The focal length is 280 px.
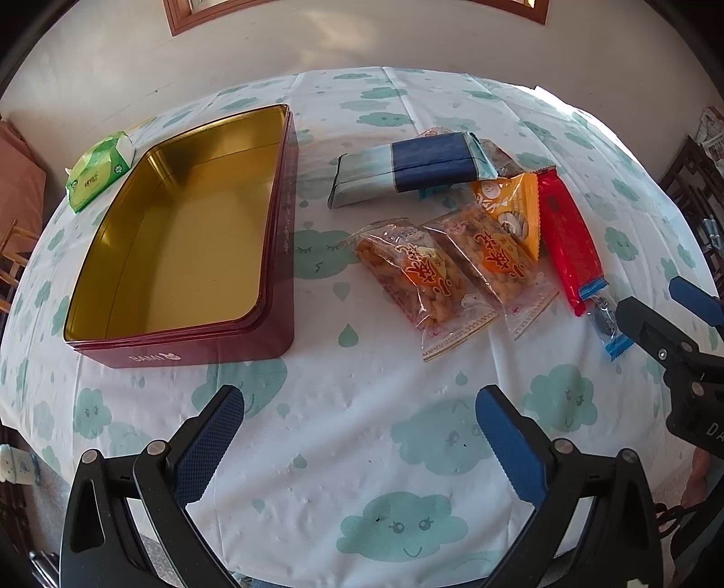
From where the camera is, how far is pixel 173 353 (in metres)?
0.131

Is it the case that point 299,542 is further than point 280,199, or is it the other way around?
point 280,199

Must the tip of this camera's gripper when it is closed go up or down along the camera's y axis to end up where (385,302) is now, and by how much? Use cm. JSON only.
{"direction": "up", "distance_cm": 3.8}

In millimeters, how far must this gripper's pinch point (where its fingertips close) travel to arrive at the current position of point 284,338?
48

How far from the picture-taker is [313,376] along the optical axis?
0.496 feet

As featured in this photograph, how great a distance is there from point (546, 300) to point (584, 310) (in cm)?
4.6

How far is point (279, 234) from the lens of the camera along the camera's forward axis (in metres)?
0.148

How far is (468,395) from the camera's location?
5.64 inches

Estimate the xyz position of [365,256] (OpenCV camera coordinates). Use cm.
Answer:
(0.3, -3.2, 17.1)

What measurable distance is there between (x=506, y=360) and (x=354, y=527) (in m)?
0.130

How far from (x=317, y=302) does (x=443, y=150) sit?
14.2 centimetres

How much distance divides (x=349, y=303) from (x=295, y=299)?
3.5 centimetres

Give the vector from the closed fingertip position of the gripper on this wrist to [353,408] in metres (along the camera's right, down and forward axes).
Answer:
(-0.003, 0.019, 0.013)

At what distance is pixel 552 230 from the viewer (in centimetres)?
16.0

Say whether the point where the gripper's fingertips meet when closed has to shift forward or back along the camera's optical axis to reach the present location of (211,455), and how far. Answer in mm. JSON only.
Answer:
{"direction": "back", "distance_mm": 55}

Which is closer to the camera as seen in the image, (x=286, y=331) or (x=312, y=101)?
(x=286, y=331)

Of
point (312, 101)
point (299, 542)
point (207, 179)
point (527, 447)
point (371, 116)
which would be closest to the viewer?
point (527, 447)

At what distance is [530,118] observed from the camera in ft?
1.009

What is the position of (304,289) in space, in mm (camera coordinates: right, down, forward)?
(-36, -11, 176)

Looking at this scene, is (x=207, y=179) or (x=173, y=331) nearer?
(x=173, y=331)

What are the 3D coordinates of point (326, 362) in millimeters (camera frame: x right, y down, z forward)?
(-19, 31, 155)

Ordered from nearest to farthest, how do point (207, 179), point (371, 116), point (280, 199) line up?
1. point (280, 199)
2. point (207, 179)
3. point (371, 116)

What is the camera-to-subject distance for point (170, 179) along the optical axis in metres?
0.247

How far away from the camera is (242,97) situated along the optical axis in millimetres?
354

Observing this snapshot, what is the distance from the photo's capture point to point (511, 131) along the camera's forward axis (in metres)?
0.277

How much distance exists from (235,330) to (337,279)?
0.080 meters

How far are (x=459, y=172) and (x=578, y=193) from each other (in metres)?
0.189
